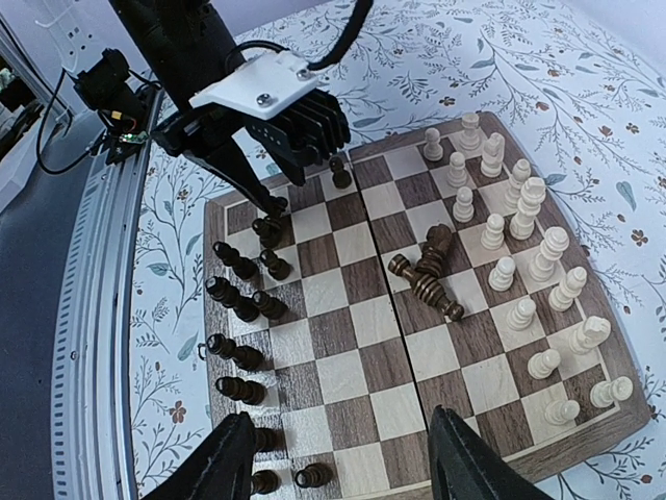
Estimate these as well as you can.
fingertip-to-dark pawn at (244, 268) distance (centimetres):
18.7
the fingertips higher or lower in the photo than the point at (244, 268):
lower
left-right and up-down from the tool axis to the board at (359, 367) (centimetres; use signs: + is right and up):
(1.5, -7.2)
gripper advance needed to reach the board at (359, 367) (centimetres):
10.0
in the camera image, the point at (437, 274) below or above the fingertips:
above
